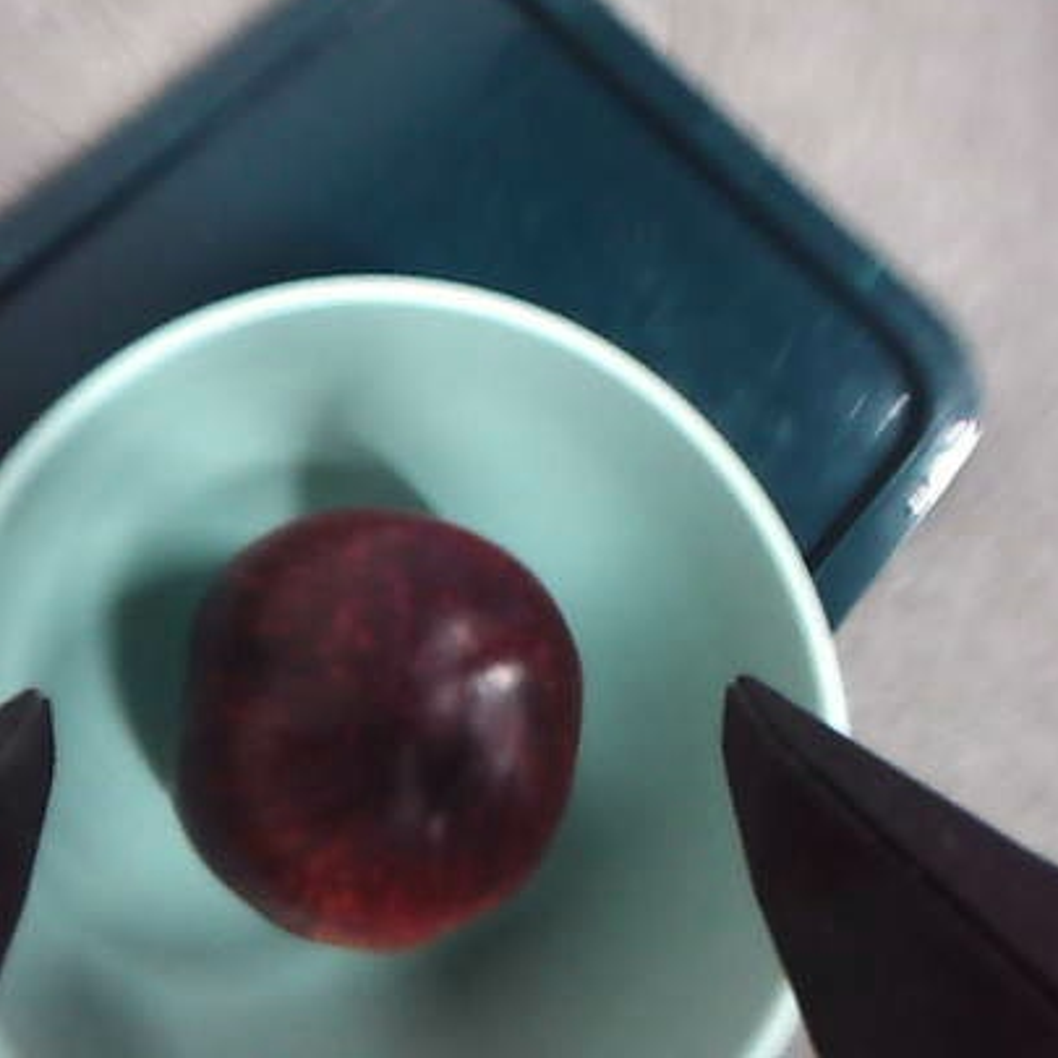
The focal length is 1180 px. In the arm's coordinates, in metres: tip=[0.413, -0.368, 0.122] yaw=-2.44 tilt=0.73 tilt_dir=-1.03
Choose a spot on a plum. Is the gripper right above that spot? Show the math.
Plum: at (380, 727)
Going straight down, the gripper lands at: (372, 746)
Error right in the picture ≈ 0.001 m
Error up in the picture ≈ 0.003 m
Picture right, in the arm's axes = (cos(yaw), sin(yaw)) = (cos(-2.44), sin(-2.44)) = (-0.764, -0.645)
Picture up, in the arm's axes = (-sin(yaw), cos(yaw)) = (0.645, -0.764)
Move = error right * picture right + error up * picture up = 0.001 * (-0.764, -0.645) + 0.003 * (0.645, -0.764) = (0.001, -0.003) m
Goal = tip + move = (0.413, -0.368) + (0.001, -0.003) = (0.414, -0.371) m
Length of the move = sqrt(0.001^2 + (-0.003)^2) = 0.003 m
Lined up (within 0.02 m)? 0.003 < 0.02, so yes
